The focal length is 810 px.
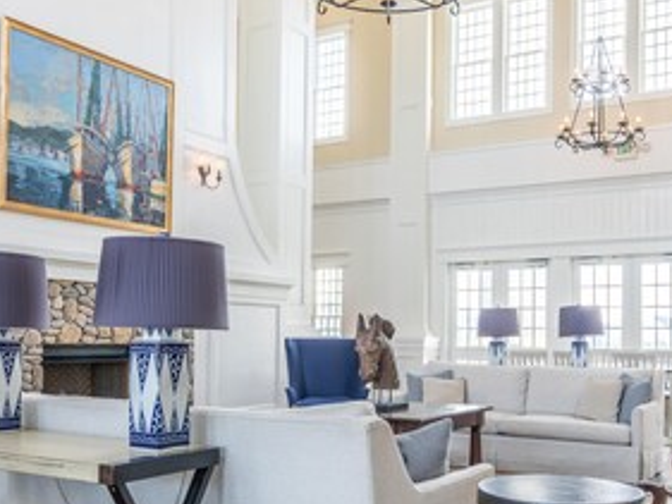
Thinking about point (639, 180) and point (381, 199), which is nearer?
point (639, 180)

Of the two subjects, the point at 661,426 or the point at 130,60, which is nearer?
the point at 661,426

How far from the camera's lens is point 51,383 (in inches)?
253

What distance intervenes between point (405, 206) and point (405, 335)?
5.92 ft

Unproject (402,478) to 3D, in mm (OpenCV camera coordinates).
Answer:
(216, 730, 2545)

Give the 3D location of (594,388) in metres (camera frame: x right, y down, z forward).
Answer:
(2.06, 1.09, 6.35)

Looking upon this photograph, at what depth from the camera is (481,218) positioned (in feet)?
35.7

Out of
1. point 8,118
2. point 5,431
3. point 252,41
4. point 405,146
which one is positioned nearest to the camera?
point 5,431

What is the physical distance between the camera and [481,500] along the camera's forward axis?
2534mm

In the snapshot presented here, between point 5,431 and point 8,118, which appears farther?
point 8,118

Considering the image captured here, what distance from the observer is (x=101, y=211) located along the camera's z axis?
662 centimetres

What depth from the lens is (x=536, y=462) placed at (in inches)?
242

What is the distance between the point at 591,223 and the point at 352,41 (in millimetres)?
4593

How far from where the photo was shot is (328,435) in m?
2.46

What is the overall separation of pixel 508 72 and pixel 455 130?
3.29 ft

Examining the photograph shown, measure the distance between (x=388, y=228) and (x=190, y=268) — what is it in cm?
900

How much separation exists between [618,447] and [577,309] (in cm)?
252

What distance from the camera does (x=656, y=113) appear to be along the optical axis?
9.75 meters

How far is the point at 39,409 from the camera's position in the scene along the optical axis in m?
3.21

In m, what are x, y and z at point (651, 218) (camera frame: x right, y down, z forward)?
(3.75, -0.38, 9.61)

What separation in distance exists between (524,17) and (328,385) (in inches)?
240

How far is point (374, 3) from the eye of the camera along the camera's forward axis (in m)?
12.3

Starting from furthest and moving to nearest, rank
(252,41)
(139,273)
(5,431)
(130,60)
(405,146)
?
(405,146) > (252,41) > (130,60) > (5,431) > (139,273)
